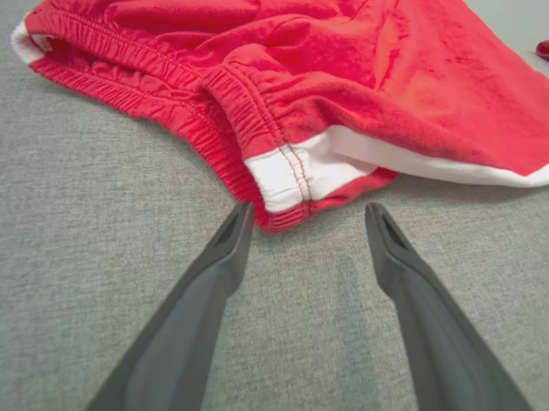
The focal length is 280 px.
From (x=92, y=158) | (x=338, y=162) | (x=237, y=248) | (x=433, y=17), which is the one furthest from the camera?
(x=433, y=17)

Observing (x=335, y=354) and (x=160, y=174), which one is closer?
(x=335, y=354)

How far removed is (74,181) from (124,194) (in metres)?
0.023

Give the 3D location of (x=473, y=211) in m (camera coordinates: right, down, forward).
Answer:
(0.110, 0.003, 0.144)

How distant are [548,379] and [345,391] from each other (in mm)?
95

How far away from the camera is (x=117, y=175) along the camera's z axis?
0.131 m

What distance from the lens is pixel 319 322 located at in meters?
0.108

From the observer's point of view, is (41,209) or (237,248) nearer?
(237,248)

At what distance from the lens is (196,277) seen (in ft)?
0.246

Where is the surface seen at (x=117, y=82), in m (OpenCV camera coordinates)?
(-0.087, -0.069, 0.158)

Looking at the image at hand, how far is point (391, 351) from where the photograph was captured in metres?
0.106

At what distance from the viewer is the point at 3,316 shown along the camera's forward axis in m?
0.098

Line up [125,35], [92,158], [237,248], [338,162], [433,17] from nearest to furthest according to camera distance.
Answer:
[237,248], [338,162], [92,158], [125,35], [433,17]

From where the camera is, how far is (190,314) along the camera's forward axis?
68mm

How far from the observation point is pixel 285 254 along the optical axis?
0.120 m

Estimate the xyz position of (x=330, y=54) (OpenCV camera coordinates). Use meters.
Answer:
(0.034, -0.093, 0.164)

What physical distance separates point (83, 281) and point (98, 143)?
0.069 meters

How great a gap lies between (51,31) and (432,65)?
0.751 ft

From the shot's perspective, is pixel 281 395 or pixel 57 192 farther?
pixel 57 192

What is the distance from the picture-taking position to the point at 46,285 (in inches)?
4.10

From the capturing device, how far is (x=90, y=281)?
0.349ft

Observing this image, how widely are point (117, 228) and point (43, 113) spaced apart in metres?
0.085

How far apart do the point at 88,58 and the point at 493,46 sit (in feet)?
0.916
